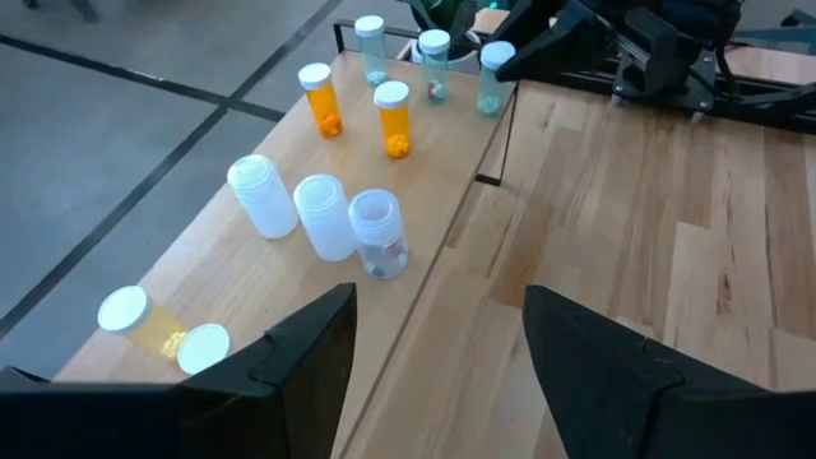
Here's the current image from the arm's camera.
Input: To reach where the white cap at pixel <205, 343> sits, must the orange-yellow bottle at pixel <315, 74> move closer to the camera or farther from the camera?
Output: closer
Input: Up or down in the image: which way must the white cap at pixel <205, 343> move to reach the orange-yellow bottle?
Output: up
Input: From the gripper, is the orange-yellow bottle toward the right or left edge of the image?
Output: left
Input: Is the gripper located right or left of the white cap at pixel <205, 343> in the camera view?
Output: right
